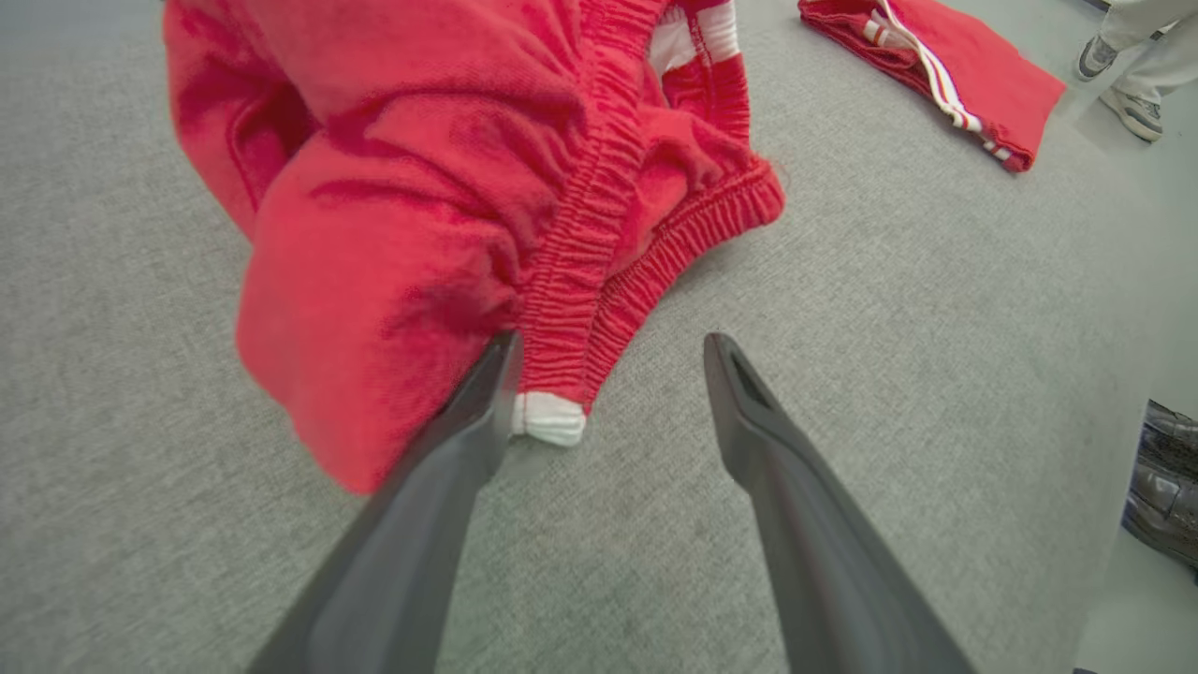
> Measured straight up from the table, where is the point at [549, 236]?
0.04 m
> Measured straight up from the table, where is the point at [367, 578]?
0.05 m
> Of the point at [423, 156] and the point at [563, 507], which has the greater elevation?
the point at [423, 156]
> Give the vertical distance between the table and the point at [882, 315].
0.00 m
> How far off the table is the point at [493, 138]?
0.06 m
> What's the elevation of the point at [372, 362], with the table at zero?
0.04 m
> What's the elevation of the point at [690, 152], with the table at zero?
0.05 m
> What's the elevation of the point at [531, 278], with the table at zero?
0.04 m
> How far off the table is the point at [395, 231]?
0.06 m
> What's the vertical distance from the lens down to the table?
0.12 m
